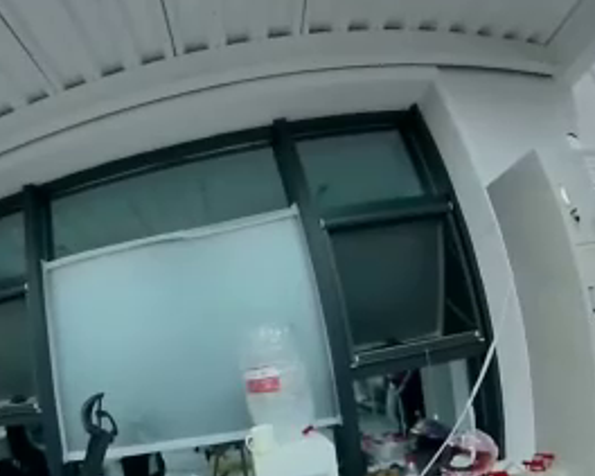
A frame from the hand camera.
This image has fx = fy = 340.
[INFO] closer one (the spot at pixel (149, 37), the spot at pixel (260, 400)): The spot at pixel (260, 400)
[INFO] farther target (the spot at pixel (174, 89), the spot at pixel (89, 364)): The spot at pixel (174, 89)
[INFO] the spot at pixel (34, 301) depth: 1.57m
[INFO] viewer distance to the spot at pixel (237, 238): 2.02m
